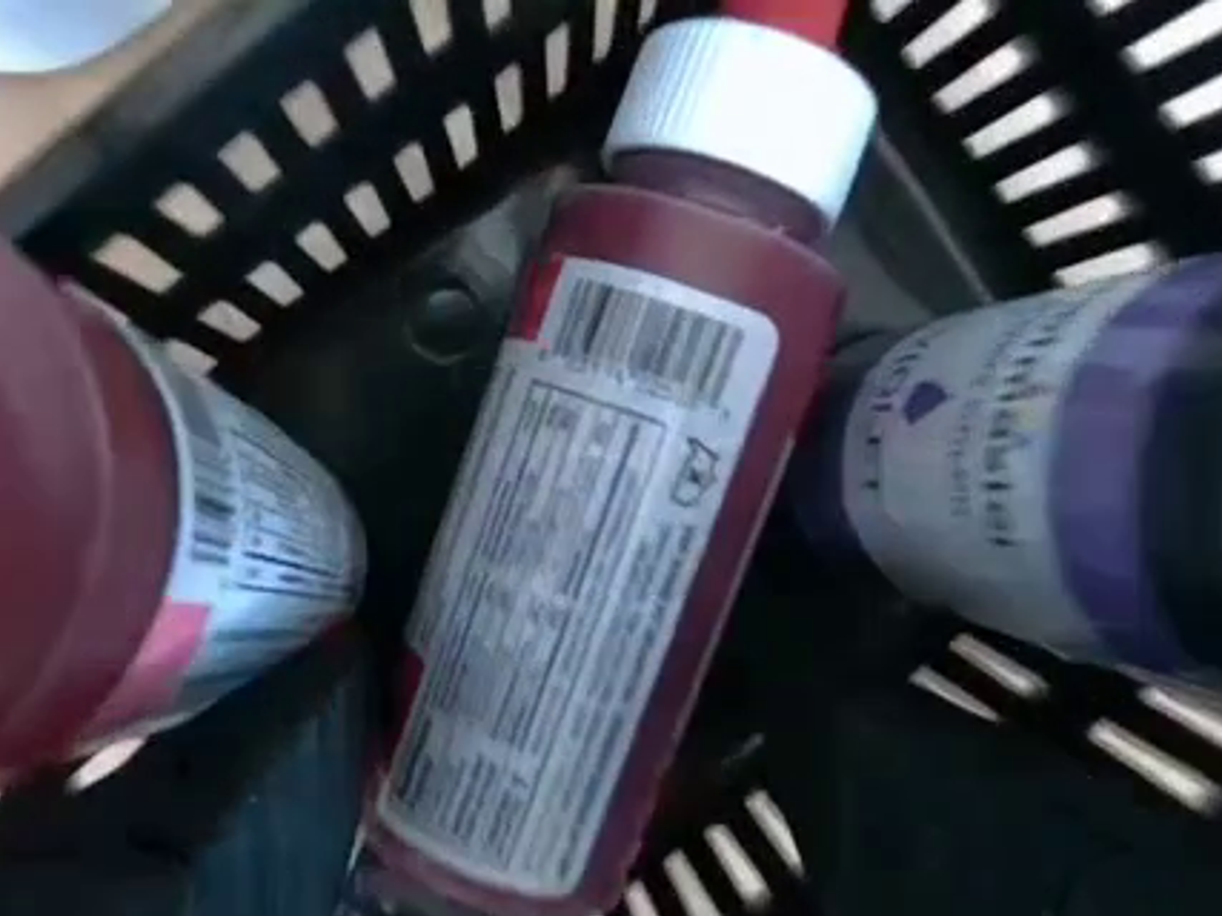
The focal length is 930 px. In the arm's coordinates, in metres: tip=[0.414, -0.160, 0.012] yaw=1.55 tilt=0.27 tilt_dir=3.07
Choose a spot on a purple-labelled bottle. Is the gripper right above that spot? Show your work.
Purple-labelled bottle: pixel (1066, 459)
Going straight down, the gripper lands at: (577, 667)
Offset right in the image ~ 0.034 m
Offset up in the image ~ 0.026 m
Image right, in the arm's axes = (cos(yaw), sin(yaw)) = (cos(1.55), sin(1.55)) = (0.021, 1.000)
Image up, in the arm's axes = (-sin(yaw), cos(yaw)) = (-1.000, 0.021)
Move = offset right * image right + offset up * image up = 0.034 * (0.021, 1.000) + 0.026 * (-1.000, 0.021) = (-0.025, 0.035) m
Goal = tip + move = (0.414, -0.160) + (-0.025, 0.035) = (0.389, -0.125) m
Distance to move = sqrt((-0.025)**2 + 0.035**2) = 0.043 m
Lined up (within 0.02 m)? 0.043 >= 0.02, so no
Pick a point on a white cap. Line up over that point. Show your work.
White cap: pixel (745, 110)
Going straight down, the gripper lands at: (577, 667)
Offset right in the image ~ 0.013 m
Offset up in the image ~ 0.057 m
Image right, in the arm's axes = (cos(yaw), sin(yaw)) = (cos(1.55), sin(1.55)) = (0.021, 1.000)
Image up, in the arm's axes = (-sin(yaw), cos(yaw)) = (-1.000, 0.021)
Move = offset right * image right + offset up * image up = 0.013 * (0.021, 1.000) + 0.057 * (-1.000, 0.021) = (-0.057, 0.014) m
Goal = tip + move = (0.414, -0.160) + (-0.057, 0.014) = (0.357, -0.146) m
Distance to move = sqrt((-0.057)**2 + 0.014**2) = 0.059 m
Already lined up (within 0.02 m)? 0.059 >= 0.02, so no
